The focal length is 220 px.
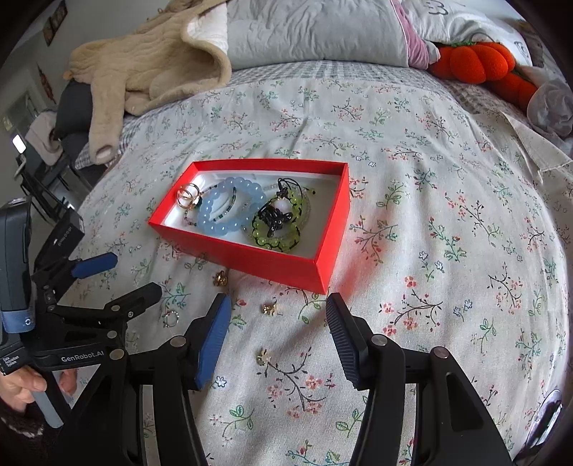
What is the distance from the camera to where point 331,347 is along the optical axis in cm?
14.5

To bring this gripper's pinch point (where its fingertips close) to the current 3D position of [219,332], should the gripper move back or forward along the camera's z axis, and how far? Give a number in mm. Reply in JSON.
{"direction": "back", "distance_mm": 36}

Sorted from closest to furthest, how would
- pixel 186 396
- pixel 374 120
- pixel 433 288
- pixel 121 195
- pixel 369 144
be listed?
1. pixel 186 396
2. pixel 433 288
3. pixel 369 144
4. pixel 374 120
5. pixel 121 195

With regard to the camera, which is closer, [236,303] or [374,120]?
[236,303]

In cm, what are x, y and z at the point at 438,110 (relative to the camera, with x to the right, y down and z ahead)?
(28.2, -23.5, 26.2)

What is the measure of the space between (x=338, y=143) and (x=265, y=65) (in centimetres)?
56.4

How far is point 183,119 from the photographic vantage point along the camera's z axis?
18.05 inches

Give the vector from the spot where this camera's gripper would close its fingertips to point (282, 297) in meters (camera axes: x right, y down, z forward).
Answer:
(0.001, 0.008, 0.046)

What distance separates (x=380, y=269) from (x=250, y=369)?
0.131 m

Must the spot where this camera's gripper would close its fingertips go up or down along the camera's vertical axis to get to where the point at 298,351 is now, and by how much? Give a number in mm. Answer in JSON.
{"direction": "down", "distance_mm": 44}

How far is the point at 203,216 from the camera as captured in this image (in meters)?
0.197

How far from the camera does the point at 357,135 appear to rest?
29.4 centimetres

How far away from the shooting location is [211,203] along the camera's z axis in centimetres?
21.4

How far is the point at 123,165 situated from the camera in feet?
1.504

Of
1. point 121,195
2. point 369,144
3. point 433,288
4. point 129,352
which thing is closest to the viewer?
point 433,288

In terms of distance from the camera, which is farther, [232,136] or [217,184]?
[232,136]

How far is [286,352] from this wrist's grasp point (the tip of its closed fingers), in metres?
0.051

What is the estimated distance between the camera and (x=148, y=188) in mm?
326

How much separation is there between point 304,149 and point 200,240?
0.186 m

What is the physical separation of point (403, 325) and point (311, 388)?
0.276 ft

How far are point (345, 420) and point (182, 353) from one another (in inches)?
4.83

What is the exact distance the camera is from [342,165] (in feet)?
0.541

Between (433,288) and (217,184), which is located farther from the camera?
(217,184)

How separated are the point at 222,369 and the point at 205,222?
127mm

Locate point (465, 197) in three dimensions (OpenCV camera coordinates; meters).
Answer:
(0.213, -0.052, 0.183)

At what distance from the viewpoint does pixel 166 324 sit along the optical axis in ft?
0.621

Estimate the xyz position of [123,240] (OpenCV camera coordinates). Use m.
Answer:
(-0.234, -0.003, 0.268)
